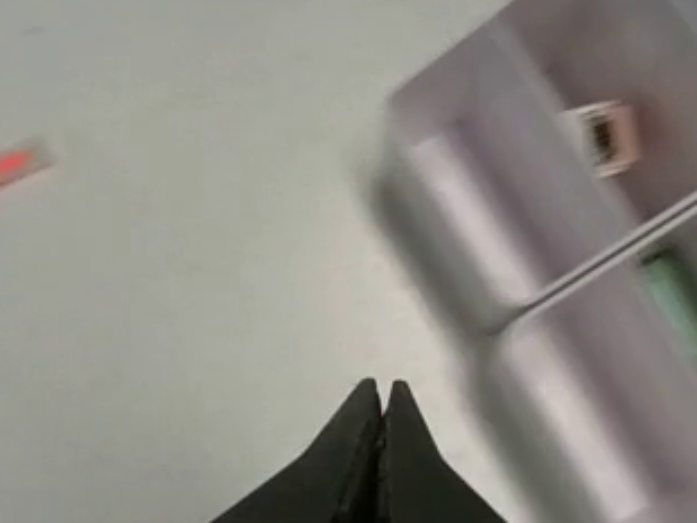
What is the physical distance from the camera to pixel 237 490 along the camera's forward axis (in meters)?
0.366

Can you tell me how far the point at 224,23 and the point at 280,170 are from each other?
2.96 inches

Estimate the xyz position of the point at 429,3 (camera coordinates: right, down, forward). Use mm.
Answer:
(38, -120, 414)

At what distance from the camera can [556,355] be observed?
37.1 cm

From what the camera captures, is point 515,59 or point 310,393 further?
point 310,393

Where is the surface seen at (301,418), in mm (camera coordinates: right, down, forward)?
(-19, 66, 372)

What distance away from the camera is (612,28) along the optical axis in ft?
1.100

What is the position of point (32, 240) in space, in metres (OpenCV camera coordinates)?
(-0.135, -0.009, 0.393)

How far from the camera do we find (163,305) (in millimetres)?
384

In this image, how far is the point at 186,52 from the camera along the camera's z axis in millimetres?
411

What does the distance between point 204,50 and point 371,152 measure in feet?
0.293

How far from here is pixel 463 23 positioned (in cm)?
41.1

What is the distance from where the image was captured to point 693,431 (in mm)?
313

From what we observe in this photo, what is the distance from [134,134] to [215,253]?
0.217 feet

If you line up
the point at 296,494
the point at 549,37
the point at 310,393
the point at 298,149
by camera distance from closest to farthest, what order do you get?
1. the point at 296,494
2. the point at 549,37
3. the point at 310,393
4. the point at 298,149

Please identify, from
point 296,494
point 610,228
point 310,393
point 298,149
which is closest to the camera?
point 296,494

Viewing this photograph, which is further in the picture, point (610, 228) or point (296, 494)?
point (610, 228)

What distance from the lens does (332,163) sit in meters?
0.397

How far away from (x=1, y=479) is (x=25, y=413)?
0.092ft

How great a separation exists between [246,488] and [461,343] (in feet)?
0.355

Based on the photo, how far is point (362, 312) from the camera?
1.251 ft

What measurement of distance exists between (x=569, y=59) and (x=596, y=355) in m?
0.126

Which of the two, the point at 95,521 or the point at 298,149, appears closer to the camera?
the point at 95,521
